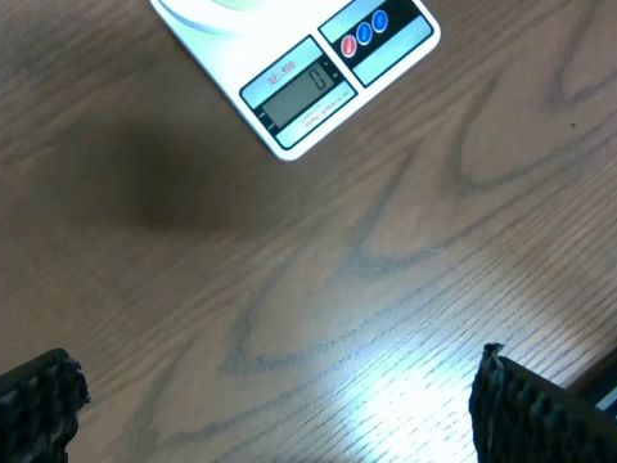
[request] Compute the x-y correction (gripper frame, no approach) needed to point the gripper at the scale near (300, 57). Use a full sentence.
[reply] Centering the claw on the scale means moving it 15mm to the right and 53mm up.
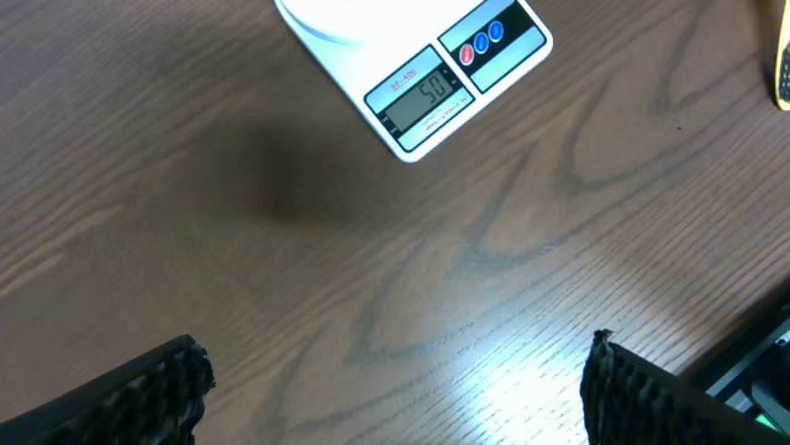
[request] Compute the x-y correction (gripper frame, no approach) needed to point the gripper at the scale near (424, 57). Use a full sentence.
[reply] Centering the claw on the scale means moving it 20mm to the right and 51mm up.
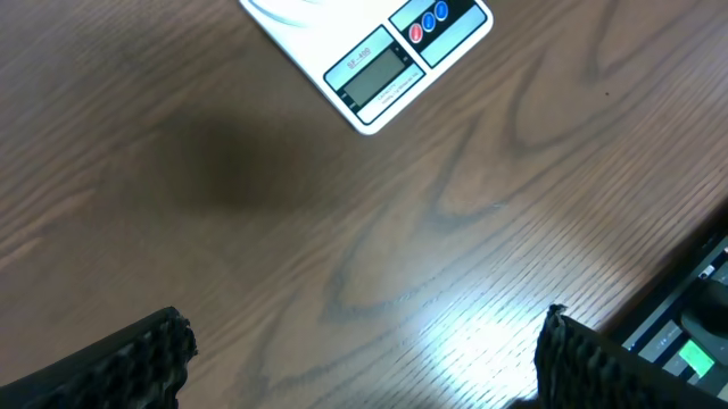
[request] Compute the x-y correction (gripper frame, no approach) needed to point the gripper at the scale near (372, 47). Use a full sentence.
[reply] Centering the claw on the scale means moving it 5mm to the right and 55mm up.
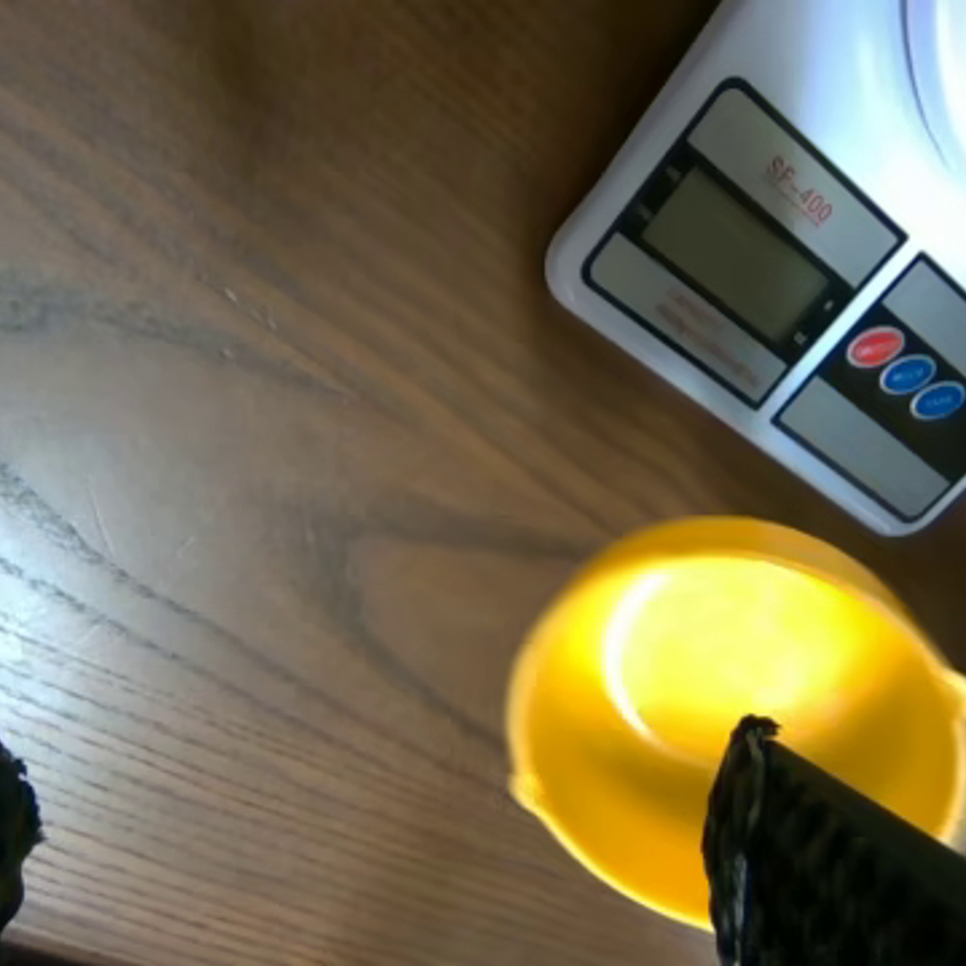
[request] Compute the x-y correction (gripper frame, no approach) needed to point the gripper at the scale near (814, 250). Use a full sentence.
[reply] Centering the claw on the scale means moving it 110mm to the right and 29mm up.
